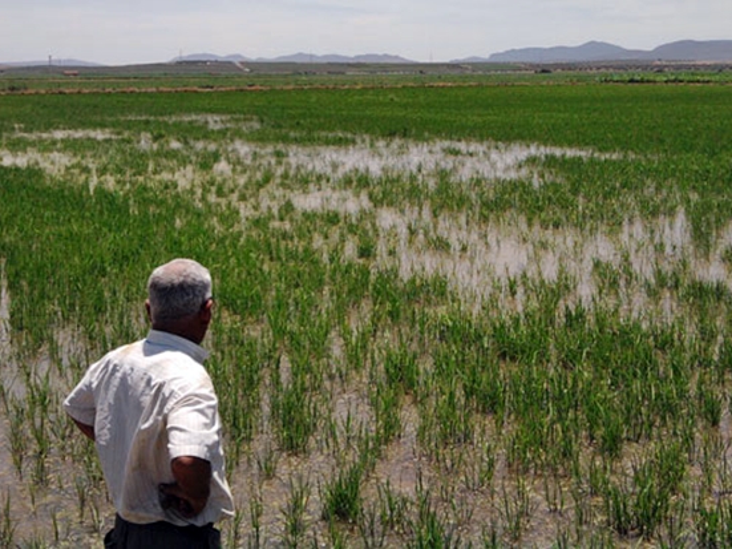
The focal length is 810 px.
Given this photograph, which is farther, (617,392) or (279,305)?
(279,305)

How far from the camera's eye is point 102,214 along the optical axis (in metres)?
10.1

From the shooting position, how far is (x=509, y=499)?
3.64 m

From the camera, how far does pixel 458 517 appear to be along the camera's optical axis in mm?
3475

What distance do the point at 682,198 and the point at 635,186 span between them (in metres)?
1.15

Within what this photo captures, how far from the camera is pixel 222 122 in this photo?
1064 inches

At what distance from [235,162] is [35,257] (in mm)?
9005

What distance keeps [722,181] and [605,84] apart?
52.9 meters

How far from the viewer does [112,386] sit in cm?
220

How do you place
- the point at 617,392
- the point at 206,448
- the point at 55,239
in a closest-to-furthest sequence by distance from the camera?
the point at 206,448 < the point at 617,392 < the point at 55,239

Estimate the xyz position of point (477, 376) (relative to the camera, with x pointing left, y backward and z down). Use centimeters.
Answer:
(-66, -479, 60)

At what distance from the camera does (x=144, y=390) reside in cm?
210

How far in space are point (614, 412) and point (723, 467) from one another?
627mm

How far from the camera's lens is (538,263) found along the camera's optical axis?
8.10 metres

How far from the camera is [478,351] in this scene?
5.41 m

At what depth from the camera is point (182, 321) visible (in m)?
2.18

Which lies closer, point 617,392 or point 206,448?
point 206,448

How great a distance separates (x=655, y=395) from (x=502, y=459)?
3.54 ft

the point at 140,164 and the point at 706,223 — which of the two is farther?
the point at 140,164

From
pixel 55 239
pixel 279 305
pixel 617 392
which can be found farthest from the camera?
pixel 55 239

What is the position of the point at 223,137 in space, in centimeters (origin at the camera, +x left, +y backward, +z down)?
(384, -2182, -369)

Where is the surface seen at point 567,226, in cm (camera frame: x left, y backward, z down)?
(-243, -980, -58)

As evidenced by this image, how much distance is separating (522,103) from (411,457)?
34.0 metres
